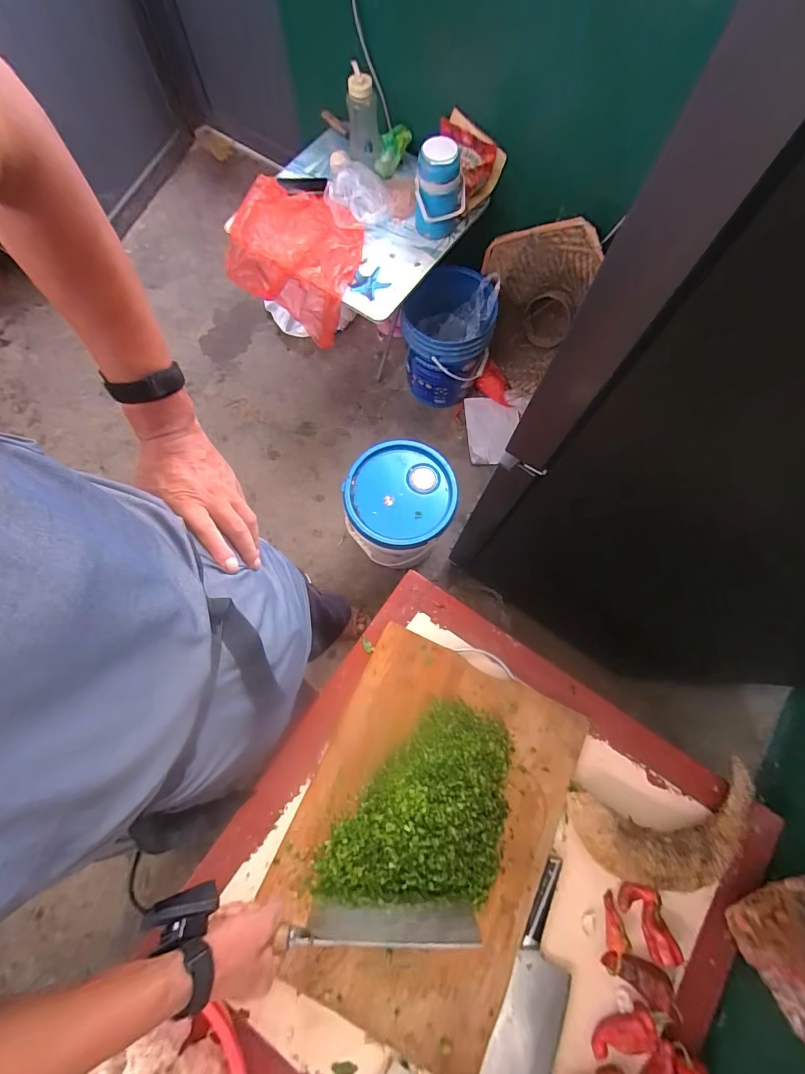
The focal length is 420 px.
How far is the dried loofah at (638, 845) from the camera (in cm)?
61.4
